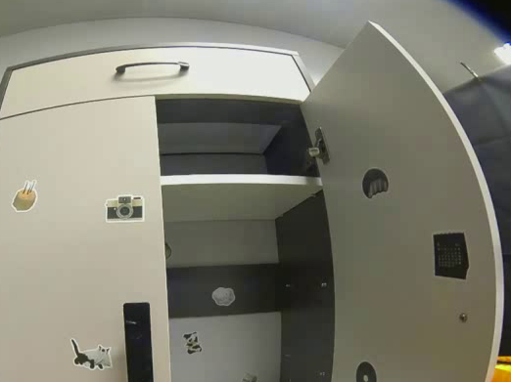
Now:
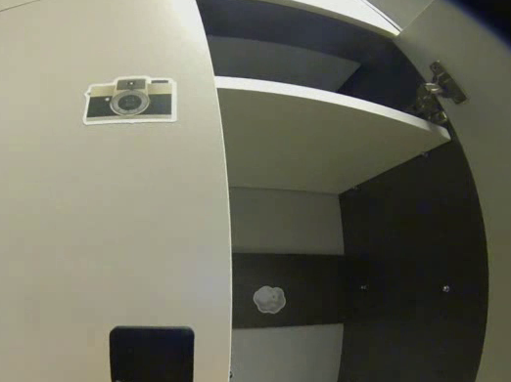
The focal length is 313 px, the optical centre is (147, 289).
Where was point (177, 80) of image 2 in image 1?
[144, 194]
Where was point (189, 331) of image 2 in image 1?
[147, 304]
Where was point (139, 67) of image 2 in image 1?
[128, 188]
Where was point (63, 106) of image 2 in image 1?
[94, 209]
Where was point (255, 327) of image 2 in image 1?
[215, 315]
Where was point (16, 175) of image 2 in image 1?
[78, 244]
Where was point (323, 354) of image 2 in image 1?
[267, 334]
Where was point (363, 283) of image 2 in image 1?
[289, 283]
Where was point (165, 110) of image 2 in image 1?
[140, 215]
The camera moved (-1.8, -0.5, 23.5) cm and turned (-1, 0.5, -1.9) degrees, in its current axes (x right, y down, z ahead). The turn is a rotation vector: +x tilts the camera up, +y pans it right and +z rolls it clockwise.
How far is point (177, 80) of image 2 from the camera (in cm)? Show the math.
Same point in image 1: (144, 194)
Lens distortion: too large to triangulate
Estimated depth ~ 14.0 cm
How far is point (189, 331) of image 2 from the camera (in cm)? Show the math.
Same point in image 1: (147, 304)
Lens distortion: too large to triangulate
Estimated depth ~ 11.0 cm
